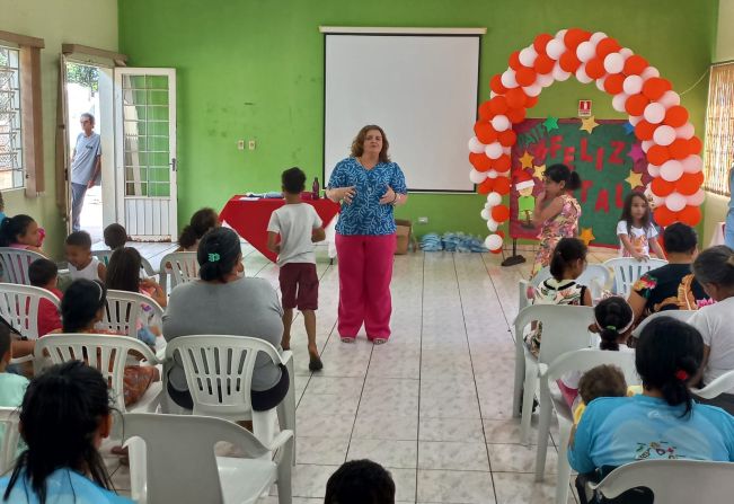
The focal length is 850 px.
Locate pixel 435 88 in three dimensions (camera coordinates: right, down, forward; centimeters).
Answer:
(82, -194, 1005)

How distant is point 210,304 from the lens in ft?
11.4

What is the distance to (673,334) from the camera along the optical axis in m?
2.35

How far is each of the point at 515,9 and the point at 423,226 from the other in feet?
9.09

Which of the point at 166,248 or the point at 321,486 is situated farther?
the point at 166,248

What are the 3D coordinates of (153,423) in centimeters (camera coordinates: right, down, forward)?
(-61, 49, 243)

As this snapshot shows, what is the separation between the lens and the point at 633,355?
326 cm

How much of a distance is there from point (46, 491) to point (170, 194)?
344 inches

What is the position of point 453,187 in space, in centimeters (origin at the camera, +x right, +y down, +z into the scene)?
(105, -78, 1027)

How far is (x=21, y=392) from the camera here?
111 inches

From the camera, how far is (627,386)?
10.5 feet

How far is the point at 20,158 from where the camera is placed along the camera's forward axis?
8250 millimetres

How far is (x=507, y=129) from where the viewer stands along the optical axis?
9.23 meters

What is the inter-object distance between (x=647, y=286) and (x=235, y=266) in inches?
74.9

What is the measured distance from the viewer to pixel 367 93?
10141 millimetres

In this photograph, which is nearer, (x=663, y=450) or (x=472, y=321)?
(x=663, y=450)

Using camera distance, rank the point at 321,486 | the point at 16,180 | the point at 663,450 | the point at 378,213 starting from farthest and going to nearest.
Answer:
the point at 16,180 → the point at 378,213 → the point at 321,486 → the point at 663,450

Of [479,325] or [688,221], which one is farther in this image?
[688,221]

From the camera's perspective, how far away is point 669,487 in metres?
2.25

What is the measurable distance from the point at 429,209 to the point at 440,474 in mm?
6711

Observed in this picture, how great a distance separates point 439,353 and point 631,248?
5.01 ft

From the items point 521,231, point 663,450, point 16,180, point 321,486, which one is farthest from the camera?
point 521,231

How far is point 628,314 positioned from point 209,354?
1.72 metres
